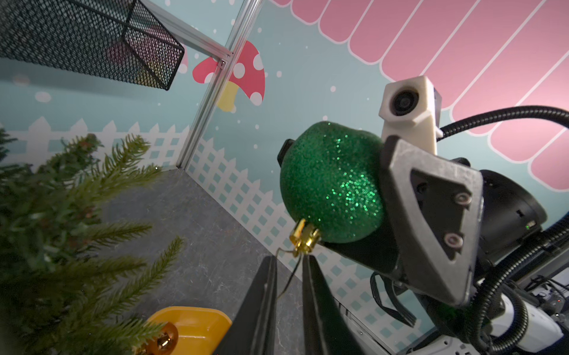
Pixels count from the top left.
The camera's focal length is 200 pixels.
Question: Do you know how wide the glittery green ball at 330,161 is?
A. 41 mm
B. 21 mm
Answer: A. 41 mm

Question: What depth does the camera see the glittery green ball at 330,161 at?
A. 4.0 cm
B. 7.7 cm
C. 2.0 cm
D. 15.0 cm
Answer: B. 7.7 cm

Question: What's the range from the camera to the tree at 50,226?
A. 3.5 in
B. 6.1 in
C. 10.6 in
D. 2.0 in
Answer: A. 3.5 in

